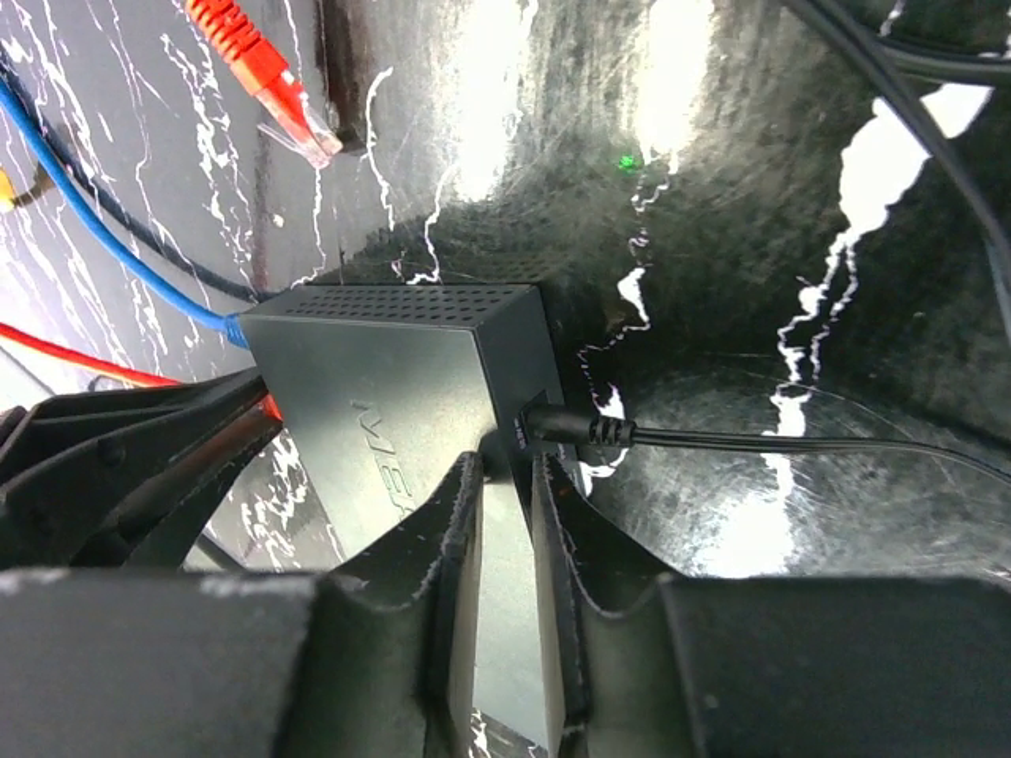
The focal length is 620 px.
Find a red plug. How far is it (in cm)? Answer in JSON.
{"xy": [250, 56], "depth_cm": 14.5}
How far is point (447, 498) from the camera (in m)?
0.113
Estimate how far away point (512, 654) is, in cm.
19.2
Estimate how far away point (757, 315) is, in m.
0.116
